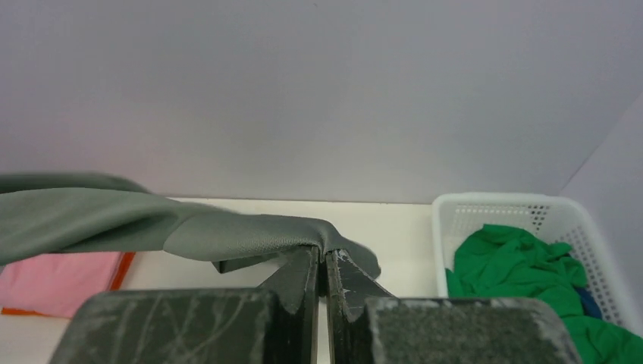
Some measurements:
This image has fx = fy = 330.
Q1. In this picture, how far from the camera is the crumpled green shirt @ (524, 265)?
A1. Estimated at 55.1 cm.

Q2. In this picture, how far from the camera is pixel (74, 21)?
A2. Estimated at 45.6 cm.

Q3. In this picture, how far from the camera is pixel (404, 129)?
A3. Estimated at 55.7 cm.

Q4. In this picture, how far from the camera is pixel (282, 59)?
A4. Estimated at 47.6 cm.

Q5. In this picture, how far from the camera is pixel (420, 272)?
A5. Estimated at 63.4 cm.

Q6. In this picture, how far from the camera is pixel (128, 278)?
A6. Estimated at 67.7 cm.

